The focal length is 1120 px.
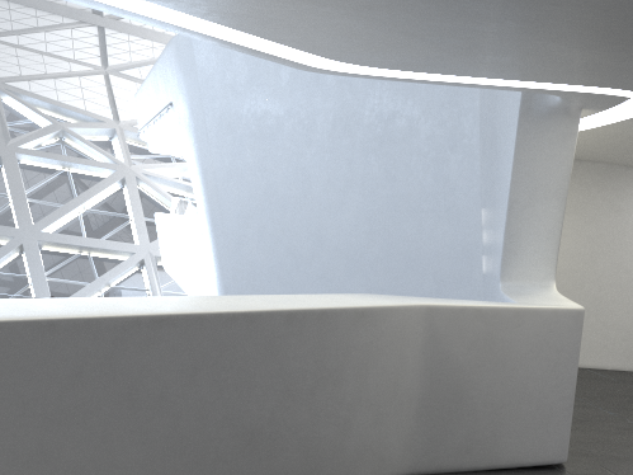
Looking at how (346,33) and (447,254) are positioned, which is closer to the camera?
(346,33)

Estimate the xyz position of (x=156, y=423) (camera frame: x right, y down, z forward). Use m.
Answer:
(-1.07, 1.25, 7.59)

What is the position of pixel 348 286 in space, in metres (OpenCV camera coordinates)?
(0.53, 0.82, 18.74)

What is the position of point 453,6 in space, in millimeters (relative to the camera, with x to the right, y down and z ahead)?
(871, -1459, 7141)

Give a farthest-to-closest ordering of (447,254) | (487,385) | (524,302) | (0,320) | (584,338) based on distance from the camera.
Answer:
(584,338)
(447,254)
(524,302)
(487,385)
(0,320)

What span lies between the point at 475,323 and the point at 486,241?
4.79 m

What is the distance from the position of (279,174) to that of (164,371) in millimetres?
13113

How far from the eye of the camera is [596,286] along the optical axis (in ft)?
68.6

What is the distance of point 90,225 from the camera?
50.0 m

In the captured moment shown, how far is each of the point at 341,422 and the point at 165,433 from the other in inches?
91.4

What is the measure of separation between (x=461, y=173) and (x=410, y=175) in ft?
3.76

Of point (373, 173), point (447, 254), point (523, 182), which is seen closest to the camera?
point (523, 182)

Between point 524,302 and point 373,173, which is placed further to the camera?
point 373,173

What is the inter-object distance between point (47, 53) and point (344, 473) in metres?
45.6

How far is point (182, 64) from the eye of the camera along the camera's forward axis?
78.6ft

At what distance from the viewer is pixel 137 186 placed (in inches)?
2012

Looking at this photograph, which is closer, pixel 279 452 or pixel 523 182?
pixel 279 452

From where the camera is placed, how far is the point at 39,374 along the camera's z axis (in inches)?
263

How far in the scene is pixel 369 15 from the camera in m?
7.64

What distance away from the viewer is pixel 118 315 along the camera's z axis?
720cm

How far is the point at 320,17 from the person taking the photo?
7.82 meters

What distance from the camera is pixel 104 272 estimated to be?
162ft

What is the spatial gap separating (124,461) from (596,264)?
49.4ft
